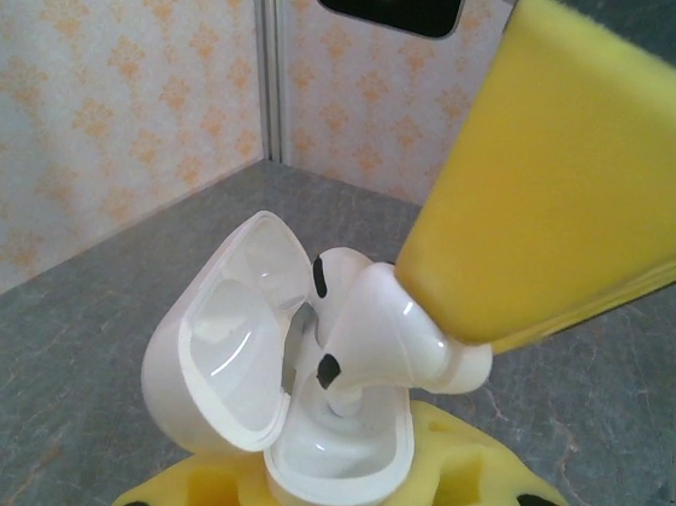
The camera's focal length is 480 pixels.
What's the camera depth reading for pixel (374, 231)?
approximately 71.0 cm
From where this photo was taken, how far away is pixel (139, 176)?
approximately 70.4 cm
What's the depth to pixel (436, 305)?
approximately 6.2 cm
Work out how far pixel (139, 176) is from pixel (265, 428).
approximately 71.8 cm
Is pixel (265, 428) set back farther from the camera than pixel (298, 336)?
no
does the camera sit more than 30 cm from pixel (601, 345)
yes
